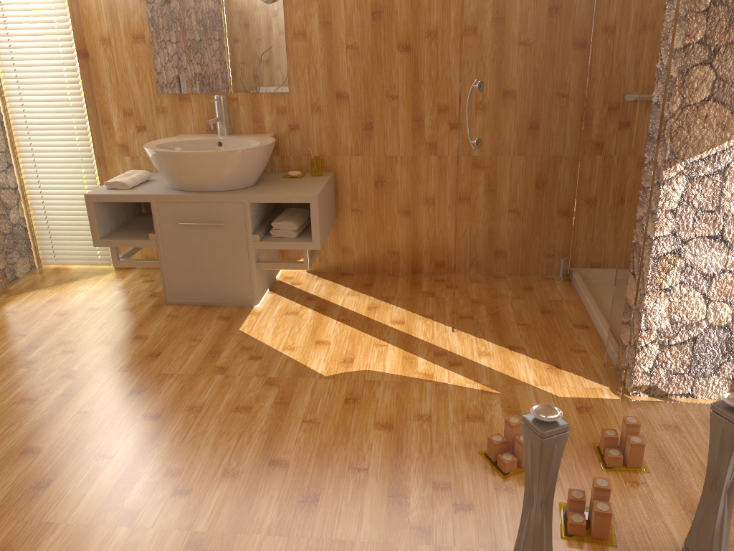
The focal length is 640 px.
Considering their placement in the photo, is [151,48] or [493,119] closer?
[493,119]

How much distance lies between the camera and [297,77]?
10.6ft

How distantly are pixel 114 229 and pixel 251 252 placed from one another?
78 cm

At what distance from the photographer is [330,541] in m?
1.70

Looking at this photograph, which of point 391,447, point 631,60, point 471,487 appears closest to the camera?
point 471,487

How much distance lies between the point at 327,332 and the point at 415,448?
93 centimetres

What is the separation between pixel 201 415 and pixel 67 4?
2303 millimetres

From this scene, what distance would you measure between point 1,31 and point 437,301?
2.67 meters

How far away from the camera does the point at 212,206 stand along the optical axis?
9.84ft

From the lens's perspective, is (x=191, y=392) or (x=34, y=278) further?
(x=34, y=278)

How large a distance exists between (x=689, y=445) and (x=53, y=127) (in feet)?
11.1

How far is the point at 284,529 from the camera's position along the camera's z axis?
1749mm

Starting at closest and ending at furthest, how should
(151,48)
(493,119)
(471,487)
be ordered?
1. (471,487)
2. (493,119)
3. (151,48)

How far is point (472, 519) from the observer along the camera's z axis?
1768 millimetres

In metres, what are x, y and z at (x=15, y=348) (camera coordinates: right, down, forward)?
(-1.55, 0.32, 2.80)

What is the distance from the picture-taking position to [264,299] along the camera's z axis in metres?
3.25

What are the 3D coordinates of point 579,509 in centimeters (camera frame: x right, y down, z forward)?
(58, 64, 174)

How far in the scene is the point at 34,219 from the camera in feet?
12.0

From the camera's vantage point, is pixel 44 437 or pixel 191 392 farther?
pixel 191 392

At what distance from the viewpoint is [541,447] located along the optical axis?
139 cm

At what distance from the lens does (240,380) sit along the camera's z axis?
98.4 inches

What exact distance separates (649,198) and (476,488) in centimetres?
106

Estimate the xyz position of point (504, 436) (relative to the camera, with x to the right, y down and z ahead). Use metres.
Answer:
(0.44, 0.51, 2.03)
